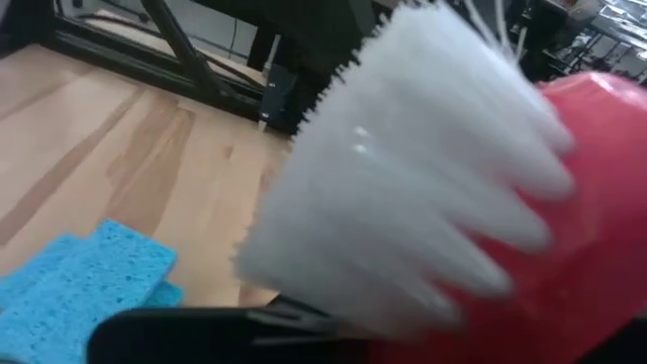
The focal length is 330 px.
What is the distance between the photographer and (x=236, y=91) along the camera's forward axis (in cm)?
51.9

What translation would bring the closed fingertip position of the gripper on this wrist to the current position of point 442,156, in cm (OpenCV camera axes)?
(1.0, -2.3, -5.4)

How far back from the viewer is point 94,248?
0.796ft

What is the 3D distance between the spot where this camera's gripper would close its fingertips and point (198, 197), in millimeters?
281

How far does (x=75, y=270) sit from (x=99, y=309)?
0.037 metres

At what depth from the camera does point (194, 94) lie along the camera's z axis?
0.488 meters

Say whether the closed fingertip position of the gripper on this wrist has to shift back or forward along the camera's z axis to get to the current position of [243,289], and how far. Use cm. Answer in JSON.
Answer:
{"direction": "forward", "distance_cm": 18.4}

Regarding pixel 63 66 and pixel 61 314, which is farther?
pixel 63 66

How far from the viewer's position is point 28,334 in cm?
18.9

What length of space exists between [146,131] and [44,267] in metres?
0.210

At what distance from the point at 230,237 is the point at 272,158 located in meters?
0.157

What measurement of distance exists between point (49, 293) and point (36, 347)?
1.34 inches

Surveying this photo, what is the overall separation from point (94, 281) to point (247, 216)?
0.158 metres

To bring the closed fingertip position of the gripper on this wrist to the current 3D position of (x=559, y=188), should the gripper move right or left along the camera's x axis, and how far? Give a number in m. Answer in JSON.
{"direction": "right", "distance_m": 0.029}

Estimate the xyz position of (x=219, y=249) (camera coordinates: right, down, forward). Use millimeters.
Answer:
(-98, 63, 315)

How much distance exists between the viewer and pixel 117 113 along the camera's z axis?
0.408 m

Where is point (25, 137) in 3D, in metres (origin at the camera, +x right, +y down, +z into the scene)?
(-0.298, -0.046, 0.328)

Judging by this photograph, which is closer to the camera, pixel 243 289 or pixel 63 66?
pixel 243 289

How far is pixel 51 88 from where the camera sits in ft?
1.307

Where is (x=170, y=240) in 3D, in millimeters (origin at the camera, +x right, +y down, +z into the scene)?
(-139, 52, 300)

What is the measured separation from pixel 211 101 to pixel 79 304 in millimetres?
346

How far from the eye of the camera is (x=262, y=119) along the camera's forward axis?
1.632 ft

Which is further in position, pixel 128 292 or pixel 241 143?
pixel 241 143

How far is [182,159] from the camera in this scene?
15.22 inches

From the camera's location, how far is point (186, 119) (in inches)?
17.71

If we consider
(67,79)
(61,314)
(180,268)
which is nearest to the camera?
(61,314)

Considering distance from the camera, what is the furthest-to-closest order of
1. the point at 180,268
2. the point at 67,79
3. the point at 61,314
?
the point at 67,79 > the point at 180,268 > the point at 61,314
